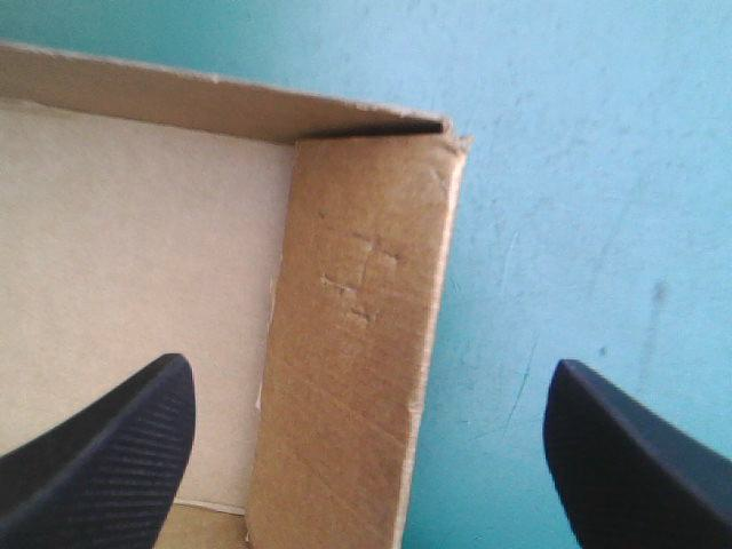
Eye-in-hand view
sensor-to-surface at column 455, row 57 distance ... 26 centimeters
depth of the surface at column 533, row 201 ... 27 centimeters
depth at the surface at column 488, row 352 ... 27 centimeters
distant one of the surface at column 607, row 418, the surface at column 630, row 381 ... the surface at column 630, row 381
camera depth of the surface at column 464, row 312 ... 27 centimeters
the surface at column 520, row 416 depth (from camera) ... 27 centimeters
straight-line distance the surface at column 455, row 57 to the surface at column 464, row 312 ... 12 centimeters
